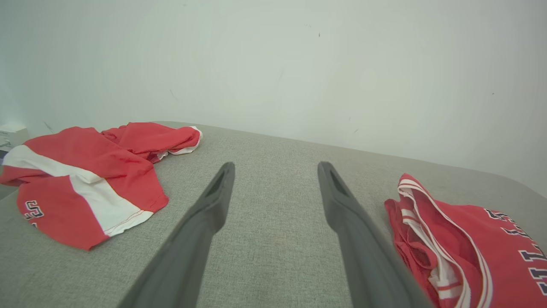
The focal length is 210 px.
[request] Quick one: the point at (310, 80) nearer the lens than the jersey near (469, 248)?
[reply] No
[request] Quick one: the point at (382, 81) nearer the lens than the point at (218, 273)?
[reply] No
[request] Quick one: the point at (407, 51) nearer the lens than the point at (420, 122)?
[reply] Yes
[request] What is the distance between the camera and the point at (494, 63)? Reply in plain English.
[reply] Depth: 54.5 centimetres.
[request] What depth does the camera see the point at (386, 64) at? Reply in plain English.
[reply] I'd say 56.2 centimetres.
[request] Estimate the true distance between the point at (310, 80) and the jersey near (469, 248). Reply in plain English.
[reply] That's roughly 51.0 centimetres.
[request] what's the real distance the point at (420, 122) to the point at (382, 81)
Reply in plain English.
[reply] Around 18.4 centimetres.
